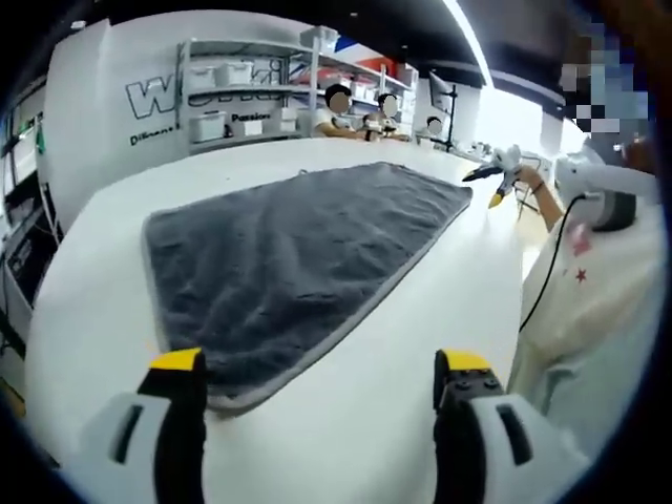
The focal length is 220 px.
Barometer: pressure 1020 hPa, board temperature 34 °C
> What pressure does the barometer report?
1020 hPa
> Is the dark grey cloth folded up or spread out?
The dark grey cloth is spread out.
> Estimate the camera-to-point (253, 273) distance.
roughly 7.7 in
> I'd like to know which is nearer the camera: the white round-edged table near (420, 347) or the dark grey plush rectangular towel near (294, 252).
the white round-edged table
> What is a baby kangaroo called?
A joey
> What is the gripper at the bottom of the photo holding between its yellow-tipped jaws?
Nothing, it's empty
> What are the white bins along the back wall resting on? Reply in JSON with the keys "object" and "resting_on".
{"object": "white bins", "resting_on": "metal shelves"}
